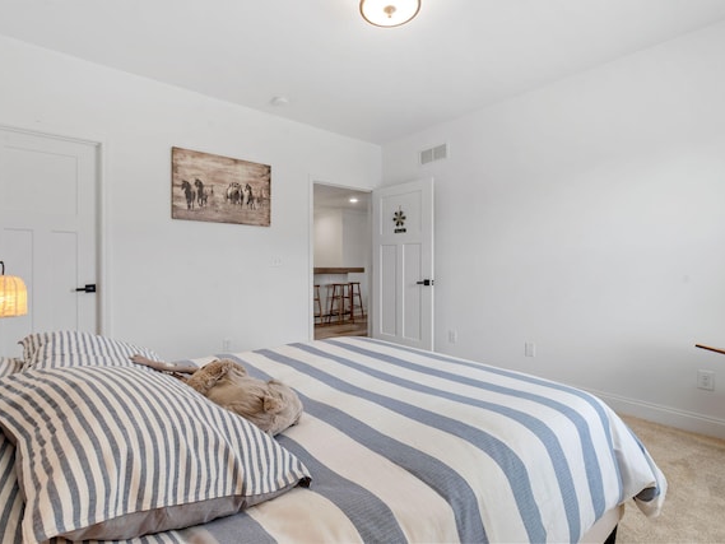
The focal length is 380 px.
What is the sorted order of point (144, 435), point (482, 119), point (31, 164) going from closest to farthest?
point (144, 435) → point (31, 164) → point (482, 119)

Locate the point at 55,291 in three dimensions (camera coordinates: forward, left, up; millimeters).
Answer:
(2623, 2196, -136)

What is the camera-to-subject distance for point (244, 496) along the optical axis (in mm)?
687

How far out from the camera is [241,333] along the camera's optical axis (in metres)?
3.52

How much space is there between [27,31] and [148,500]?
10.4 feet

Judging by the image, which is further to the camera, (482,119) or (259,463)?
(482,119)

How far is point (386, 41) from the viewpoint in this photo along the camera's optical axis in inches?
99.6

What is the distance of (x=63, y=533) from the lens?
50 cm

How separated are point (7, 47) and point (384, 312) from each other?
3.91 m

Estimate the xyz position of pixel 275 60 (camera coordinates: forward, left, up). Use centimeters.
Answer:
(275, 64, 155)

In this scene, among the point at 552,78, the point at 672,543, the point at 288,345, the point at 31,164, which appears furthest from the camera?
the point at 552,78

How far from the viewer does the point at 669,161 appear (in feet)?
8.66

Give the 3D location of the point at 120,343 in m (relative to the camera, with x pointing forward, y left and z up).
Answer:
(1.62, 1.06, -0.31)

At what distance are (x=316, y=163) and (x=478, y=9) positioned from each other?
2.24m

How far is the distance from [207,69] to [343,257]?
5.61 meters

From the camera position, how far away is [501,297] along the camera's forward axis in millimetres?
3567

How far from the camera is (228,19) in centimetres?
227

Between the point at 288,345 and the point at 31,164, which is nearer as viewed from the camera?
the point at 288,345

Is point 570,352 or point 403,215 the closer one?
point 570,352

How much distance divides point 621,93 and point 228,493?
349 centimetres

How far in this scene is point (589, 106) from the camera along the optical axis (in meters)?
3.00

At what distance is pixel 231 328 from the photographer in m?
3.44

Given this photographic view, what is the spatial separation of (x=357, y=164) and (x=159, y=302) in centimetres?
263
